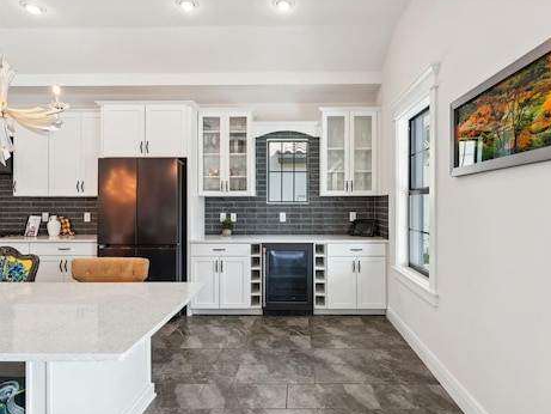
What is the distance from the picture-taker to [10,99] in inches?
175

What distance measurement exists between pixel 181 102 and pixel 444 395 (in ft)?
12.2

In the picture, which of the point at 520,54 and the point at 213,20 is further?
the point at 213,20

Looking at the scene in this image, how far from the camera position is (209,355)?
9.66 ft

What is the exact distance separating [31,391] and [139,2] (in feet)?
10.5

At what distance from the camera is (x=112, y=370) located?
6.06ft

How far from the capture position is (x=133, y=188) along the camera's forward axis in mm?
3782

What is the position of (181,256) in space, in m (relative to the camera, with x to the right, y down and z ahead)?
(-1.07, 0.56, 3.87)

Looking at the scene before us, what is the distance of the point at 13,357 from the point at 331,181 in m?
3.57

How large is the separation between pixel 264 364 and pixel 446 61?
2665 mm

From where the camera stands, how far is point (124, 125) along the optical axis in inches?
155

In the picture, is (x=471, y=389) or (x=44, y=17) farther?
(x=44, y=17)

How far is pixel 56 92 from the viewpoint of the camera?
223 centimetres

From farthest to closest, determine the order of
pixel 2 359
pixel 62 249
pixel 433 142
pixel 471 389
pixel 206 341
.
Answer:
1. pixel 62 249
2. pixel 206 341
3. pixel 433 142
4. pixel 471 389
5. pixel 2 359

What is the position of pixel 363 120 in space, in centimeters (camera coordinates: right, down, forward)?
(111, -109, 416)

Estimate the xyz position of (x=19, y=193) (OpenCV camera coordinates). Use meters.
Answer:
(-3.13, -0.17, 4.22)

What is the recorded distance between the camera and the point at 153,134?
3.93m

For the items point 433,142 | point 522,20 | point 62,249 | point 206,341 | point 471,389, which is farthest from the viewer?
point 62,249

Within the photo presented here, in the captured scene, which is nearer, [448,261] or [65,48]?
[448,261]

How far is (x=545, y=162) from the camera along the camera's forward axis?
1.35 metres

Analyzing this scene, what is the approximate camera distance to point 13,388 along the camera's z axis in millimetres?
1310

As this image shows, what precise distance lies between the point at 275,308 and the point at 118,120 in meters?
2.83

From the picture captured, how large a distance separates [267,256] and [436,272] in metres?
1.99
